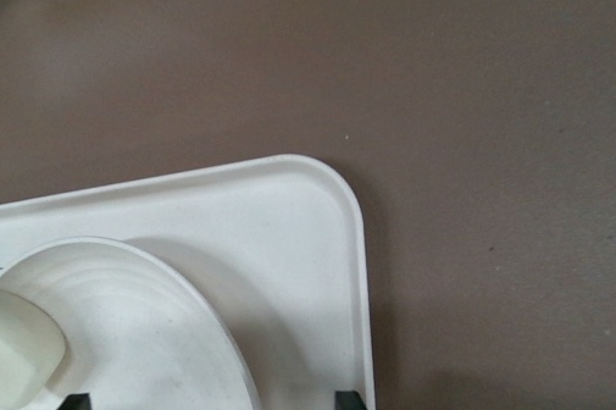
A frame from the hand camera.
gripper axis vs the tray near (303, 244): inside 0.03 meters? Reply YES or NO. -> NO
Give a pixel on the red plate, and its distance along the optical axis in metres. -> Not in frame
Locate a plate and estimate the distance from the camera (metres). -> (156, 367), 0.214 meters
